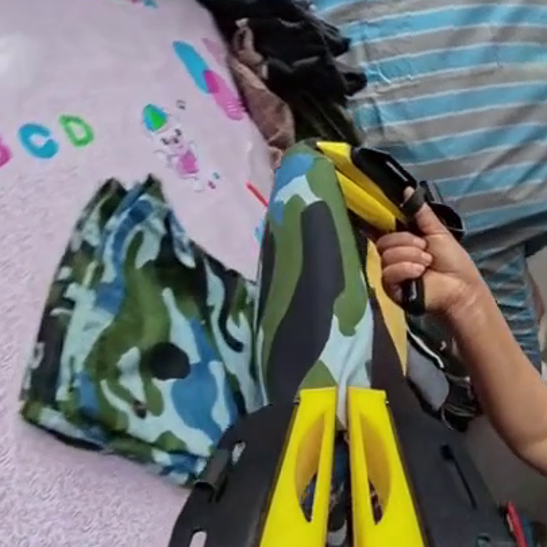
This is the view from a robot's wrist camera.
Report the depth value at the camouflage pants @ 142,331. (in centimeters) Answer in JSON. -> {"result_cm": 34.1}
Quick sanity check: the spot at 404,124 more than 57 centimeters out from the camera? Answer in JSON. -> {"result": true}
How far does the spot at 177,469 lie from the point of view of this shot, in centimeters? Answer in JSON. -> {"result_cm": 30.0}
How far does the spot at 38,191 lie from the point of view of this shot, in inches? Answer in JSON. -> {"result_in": 13.1}
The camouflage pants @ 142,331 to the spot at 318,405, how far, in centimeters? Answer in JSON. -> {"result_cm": 27.0}
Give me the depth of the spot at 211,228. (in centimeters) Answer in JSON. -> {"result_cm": 58.6}
